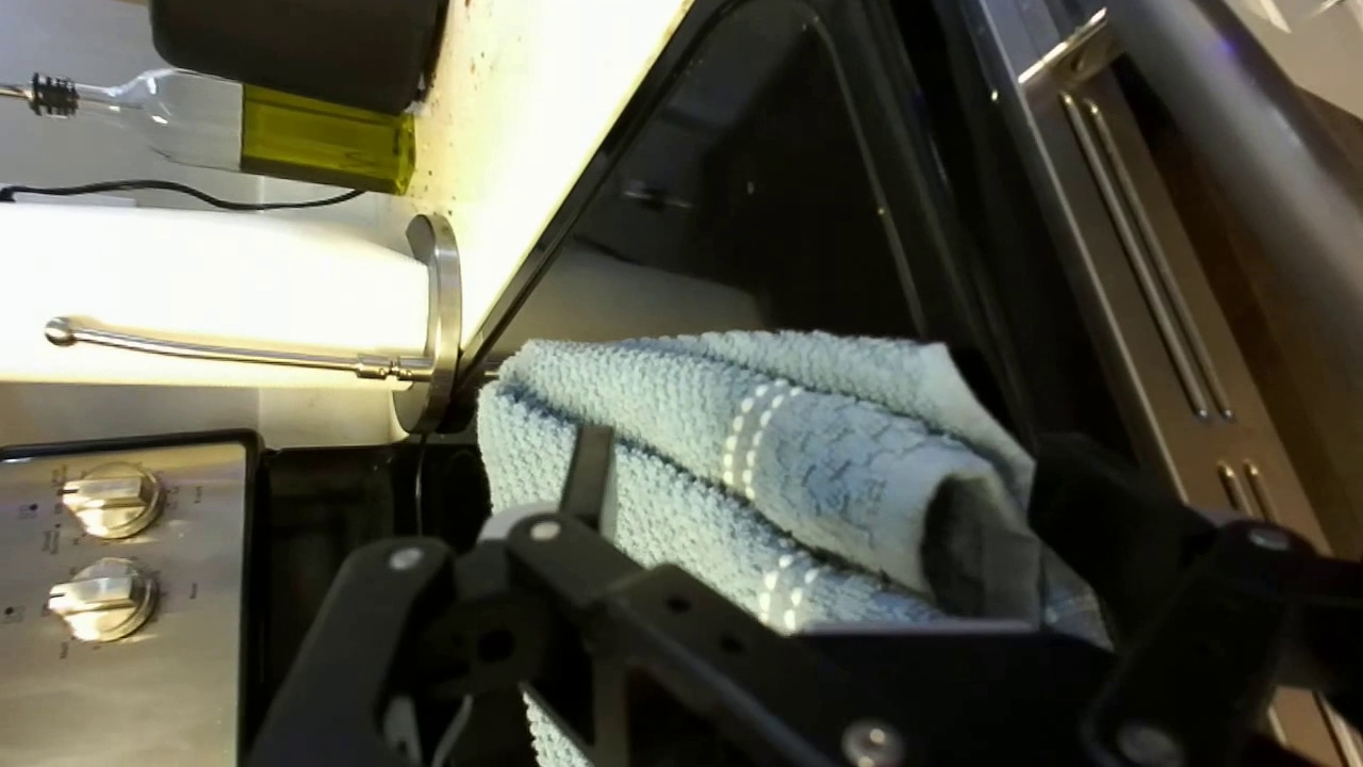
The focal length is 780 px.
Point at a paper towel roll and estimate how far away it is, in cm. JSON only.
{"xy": [248, 280], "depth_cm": 50.1}
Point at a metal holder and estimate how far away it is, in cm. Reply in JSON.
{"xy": [419, 403], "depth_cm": 56.6}
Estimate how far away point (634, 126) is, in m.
0.33
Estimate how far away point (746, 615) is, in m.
0.09
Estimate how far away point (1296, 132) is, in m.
0.19
